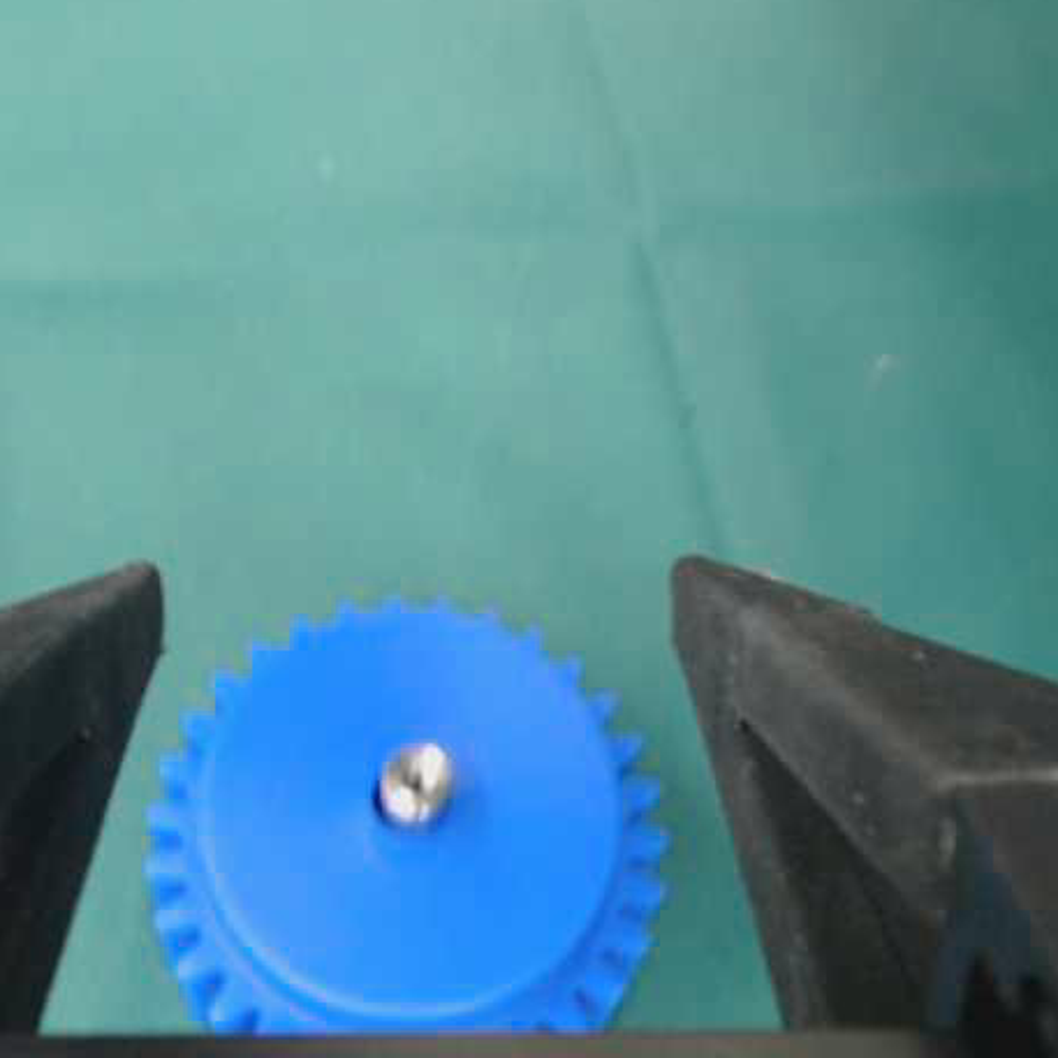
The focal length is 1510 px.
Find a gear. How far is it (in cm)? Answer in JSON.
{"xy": [322, 906], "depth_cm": 24.1}
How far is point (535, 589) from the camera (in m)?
0.32
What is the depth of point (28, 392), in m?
0.34
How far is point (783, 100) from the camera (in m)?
0.39
